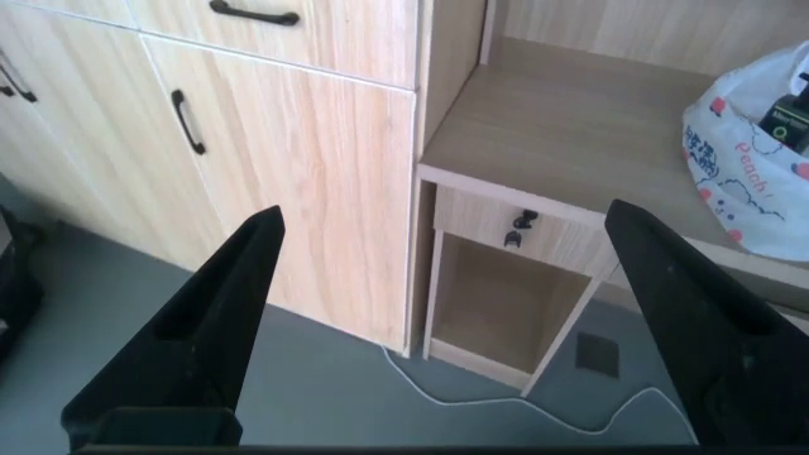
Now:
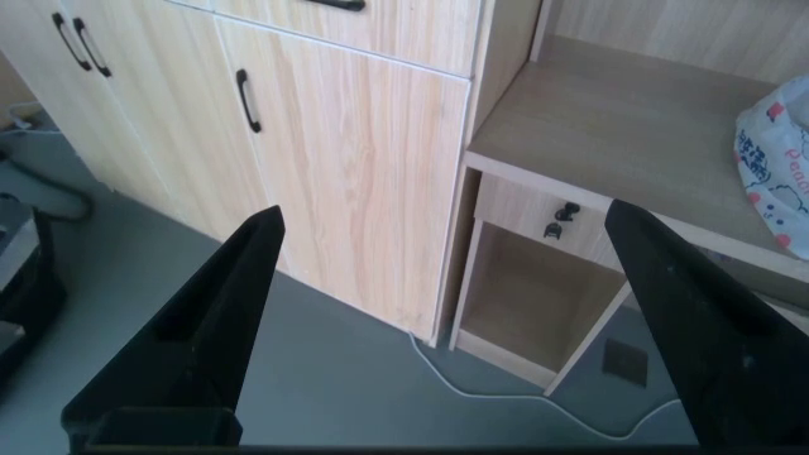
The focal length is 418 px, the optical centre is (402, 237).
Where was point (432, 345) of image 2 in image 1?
[406, 356]
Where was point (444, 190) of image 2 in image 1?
[400, 203]
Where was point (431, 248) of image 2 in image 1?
[394, 262]
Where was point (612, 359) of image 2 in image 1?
[584, 354]
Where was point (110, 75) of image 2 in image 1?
[36, 100]
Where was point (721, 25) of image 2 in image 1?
[662, 21]
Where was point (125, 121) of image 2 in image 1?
[60, 148]
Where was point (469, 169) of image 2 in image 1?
[424, 182]
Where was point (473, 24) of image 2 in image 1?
[412, 35]
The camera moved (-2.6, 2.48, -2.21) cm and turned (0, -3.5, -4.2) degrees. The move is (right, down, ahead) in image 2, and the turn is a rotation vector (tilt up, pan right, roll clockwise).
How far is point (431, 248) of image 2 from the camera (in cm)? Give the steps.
Match in image 1: (394, 262)
Lens distortion: small
Without the rotation = (394, 262) rotated by (0, 3.5, 4.2) degrees = (418, 262)
Parallax in y = 262 − 248 = 14 px
Pixels from centre = 262 − 237 = 25 px
Depth = (focal length × move down − pixels from centre × move ahead) ÷ parallax = (418 × 2.48 − 25 × (-2.21)) ÷ 14 = (1036.64 − (-55.25)) ÷ 14 = 1091.89 ÷ 14 = 78.0 cm
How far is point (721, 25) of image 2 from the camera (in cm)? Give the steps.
Match in image 1: (662, 21)
Lens distortion: small
Without the rotation = (662, 21) rotated by (0, 3.5, 4.2) degrees = (715, 33)
Parallax in y = 33 − 25 = 8 px, too small to triangulate
Depth ≈ 69.6 cm
